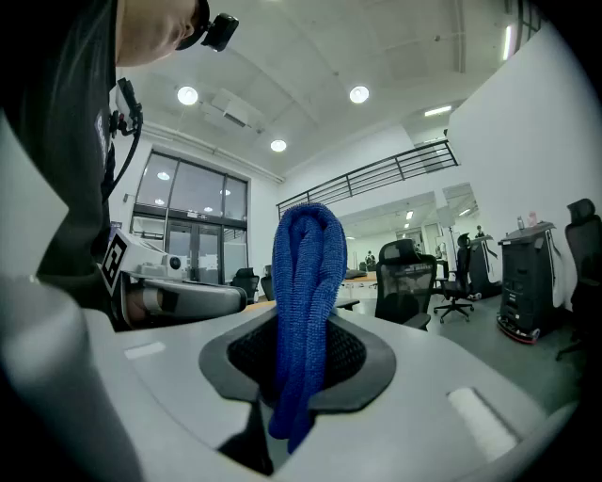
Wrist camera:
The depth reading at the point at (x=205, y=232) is 3.84 metres.
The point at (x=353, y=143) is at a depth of 4.18 metres.
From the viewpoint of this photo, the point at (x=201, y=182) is 3.92 metres away.
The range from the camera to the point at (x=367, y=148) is 3.85 metres.
